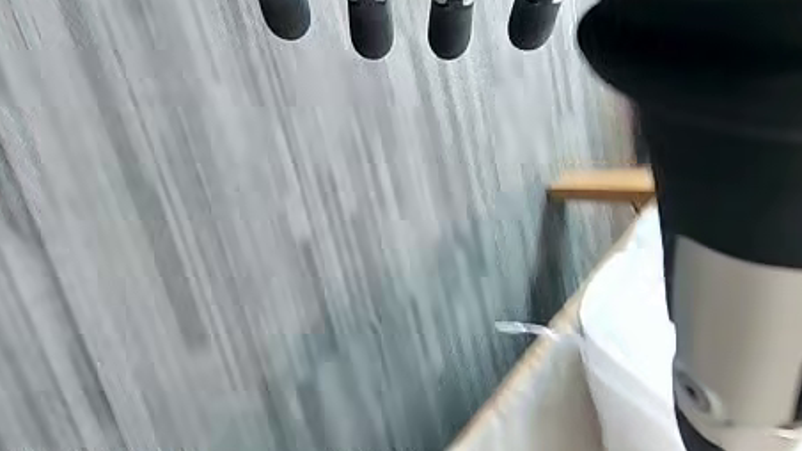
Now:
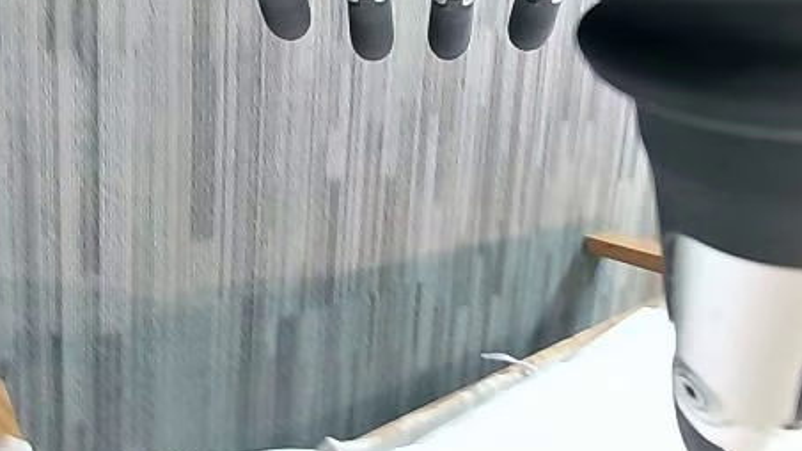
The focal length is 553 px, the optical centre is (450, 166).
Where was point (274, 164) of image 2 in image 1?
[242, 251]
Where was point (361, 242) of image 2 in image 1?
[346, 285]
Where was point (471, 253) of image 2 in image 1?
[450, 249]
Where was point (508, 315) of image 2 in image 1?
[500, 288]
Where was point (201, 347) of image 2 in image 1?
[236, 441]
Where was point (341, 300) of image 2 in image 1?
[347, 345]
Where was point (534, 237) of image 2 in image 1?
[502, 209]
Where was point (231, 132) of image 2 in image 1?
[191, 240]
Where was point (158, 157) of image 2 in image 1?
[131, 294]
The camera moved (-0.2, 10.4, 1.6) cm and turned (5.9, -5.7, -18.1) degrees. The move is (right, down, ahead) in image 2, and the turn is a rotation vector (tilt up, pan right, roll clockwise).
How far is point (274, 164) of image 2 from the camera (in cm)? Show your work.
Match in image 1: (242, 251)
Lens distortion: small
With the camera's turn undone = (242, 251) rotated by (-5.9, 5.7, 18.1) degrees = (275, 246)
Shift in y = 246 - 164 = 82 px
Pixels from centre = 246 - 166 = 80 px
Depth = (focal length × move down - pixels from centre × move ahead) / shift = (553 × 10.4 - 80 × 1.6) / 82 = (5751.2 - 128) / 82 = 5623.2 / 82 = 68.6 cm
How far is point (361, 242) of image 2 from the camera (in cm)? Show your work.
Match in image 1: (346, 285)
Lens distortion: small
With the camera's turn undone = (346, 285) rotated by (-5.9, 5.7, 18.1) degrees = (359, 312)
Shift in y = 312 - 242 = 70 px
Pixels from centre = 312 - 166 = 146 px
Depth = (focal length × move down - pixels from centre × move ahead) / shift = (553 × 10.4 - 146 × 1.6) / 70 = (5751.2 - 233.6) / 70 = 5517.6 / 70 = 78.8 cm
